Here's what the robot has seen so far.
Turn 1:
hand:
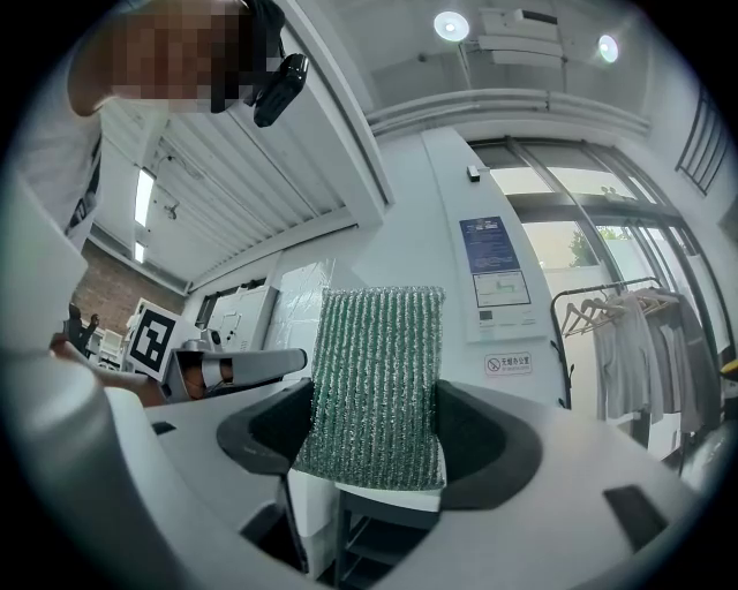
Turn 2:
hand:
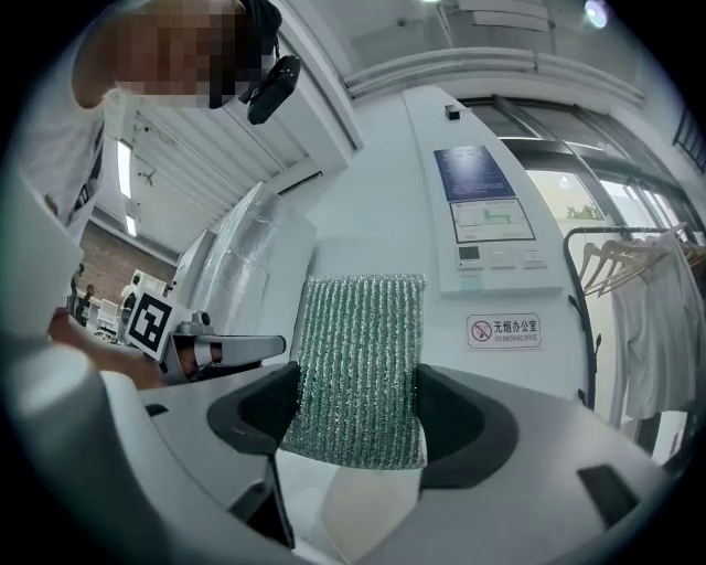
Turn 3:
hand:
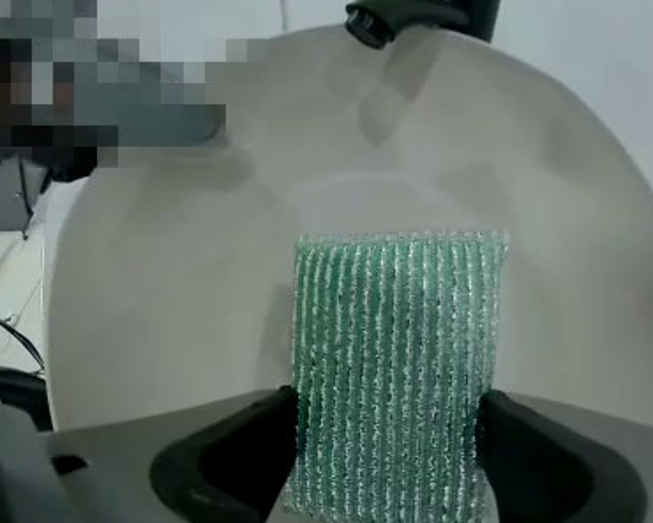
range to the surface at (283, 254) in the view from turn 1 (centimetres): 186
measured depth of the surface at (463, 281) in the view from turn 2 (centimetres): 47
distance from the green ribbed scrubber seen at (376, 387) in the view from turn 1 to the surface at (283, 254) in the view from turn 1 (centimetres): 211
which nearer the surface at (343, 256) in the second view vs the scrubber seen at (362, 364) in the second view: scrubber seen at (362, 364) in the second view
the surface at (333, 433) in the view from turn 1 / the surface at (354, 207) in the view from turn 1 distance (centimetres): 146
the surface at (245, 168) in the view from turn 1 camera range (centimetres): 117
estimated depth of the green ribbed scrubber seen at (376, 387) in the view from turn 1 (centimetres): 9
